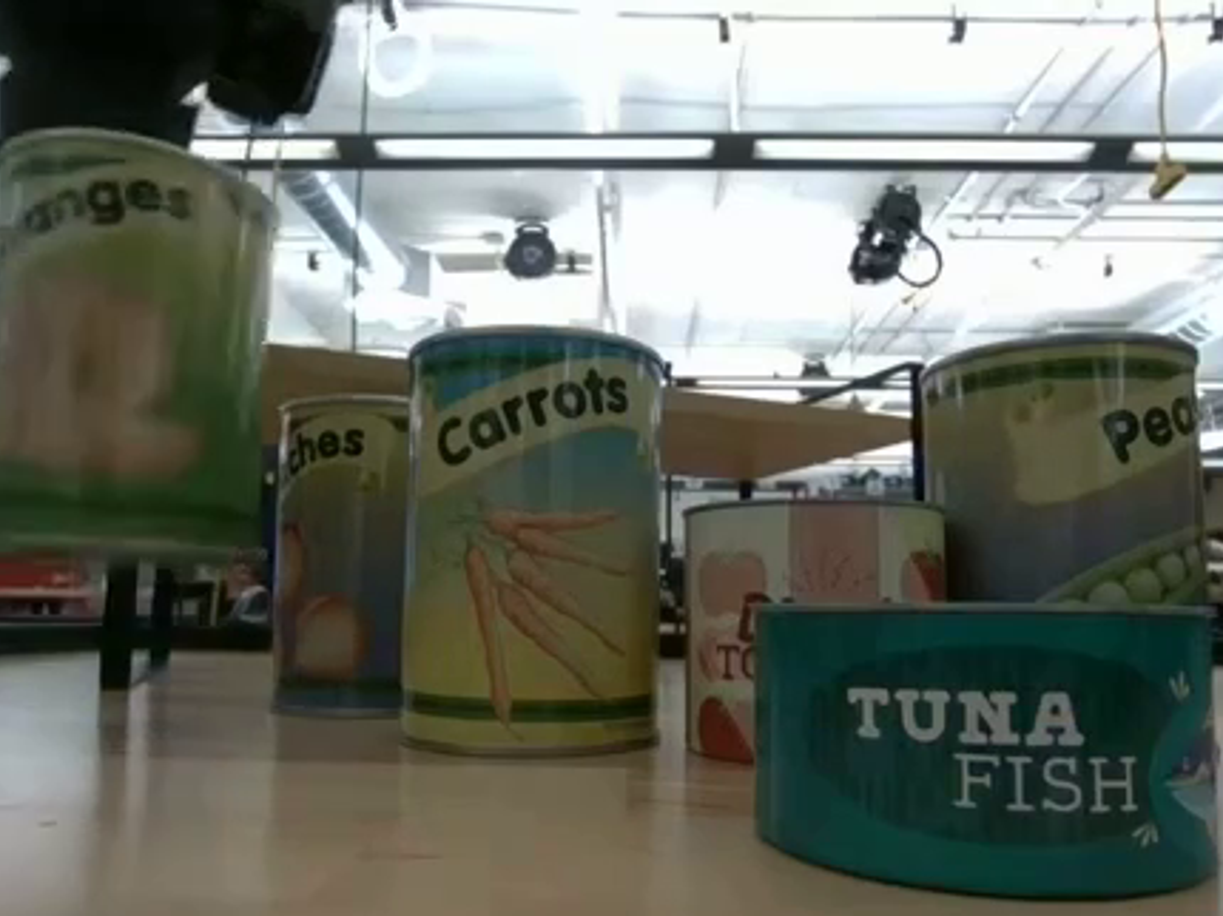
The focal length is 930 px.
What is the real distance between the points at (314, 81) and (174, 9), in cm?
7.7
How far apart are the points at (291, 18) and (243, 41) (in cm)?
2.1
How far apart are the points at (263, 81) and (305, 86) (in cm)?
1.5
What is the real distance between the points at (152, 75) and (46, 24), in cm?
2.9
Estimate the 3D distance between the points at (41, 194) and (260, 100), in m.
0.091
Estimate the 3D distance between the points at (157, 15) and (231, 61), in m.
0.063
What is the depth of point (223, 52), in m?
0.340
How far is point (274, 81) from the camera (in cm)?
35.2
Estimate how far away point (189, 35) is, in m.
0.289
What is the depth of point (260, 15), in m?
0.328
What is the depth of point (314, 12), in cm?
32.6
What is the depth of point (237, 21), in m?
0.330
